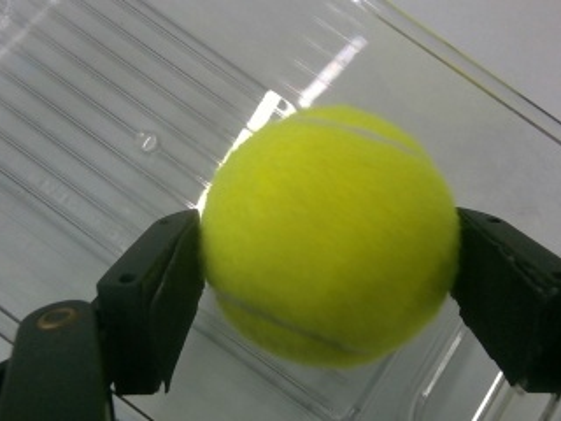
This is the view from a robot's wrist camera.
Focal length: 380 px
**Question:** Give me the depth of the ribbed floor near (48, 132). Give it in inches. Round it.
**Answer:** 6 inches

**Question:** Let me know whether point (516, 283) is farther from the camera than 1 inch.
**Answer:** Yes

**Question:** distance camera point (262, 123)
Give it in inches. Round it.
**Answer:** 6 inches

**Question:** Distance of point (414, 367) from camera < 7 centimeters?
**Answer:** No

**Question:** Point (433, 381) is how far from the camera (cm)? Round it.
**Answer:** 15 centimeters

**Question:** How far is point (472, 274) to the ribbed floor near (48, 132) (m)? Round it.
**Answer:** 0.16 meters

